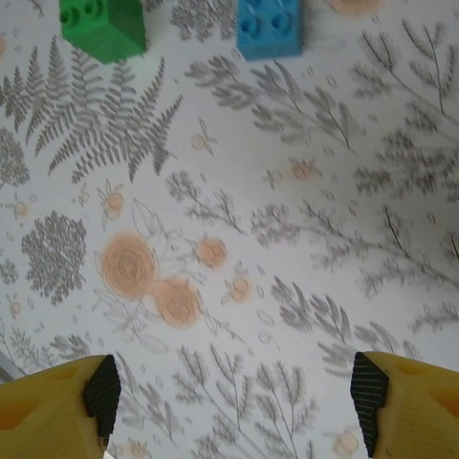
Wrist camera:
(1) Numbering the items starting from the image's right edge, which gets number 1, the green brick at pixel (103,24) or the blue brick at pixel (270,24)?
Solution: the blue brick
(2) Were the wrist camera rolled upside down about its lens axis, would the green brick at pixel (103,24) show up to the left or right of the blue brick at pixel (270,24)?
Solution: right
